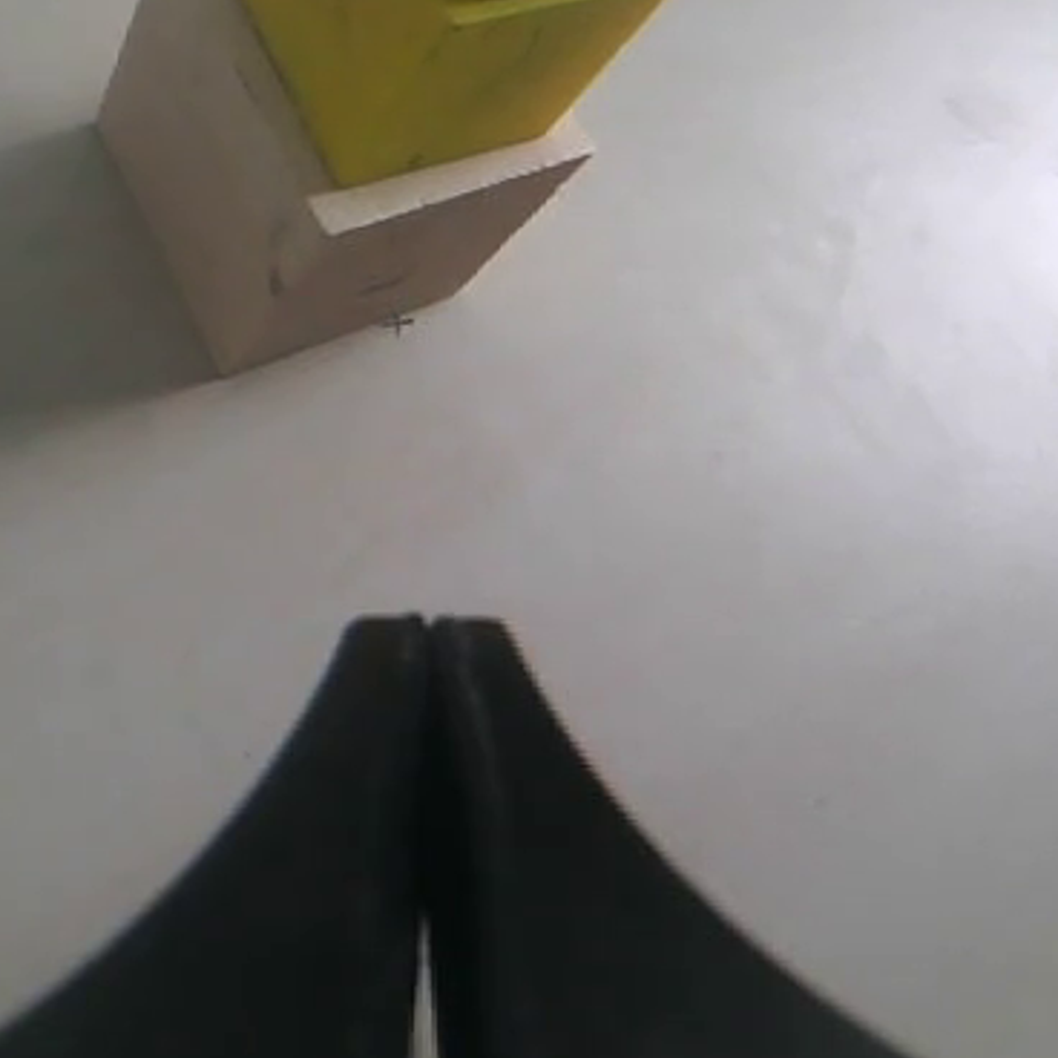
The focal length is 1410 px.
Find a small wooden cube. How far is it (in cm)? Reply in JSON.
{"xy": [288, 260], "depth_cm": 31.4}
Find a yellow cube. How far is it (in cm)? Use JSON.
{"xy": [409, 67], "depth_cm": 27.1}
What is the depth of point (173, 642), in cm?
33.2
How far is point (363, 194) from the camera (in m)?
0.31
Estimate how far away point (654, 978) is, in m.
0.07
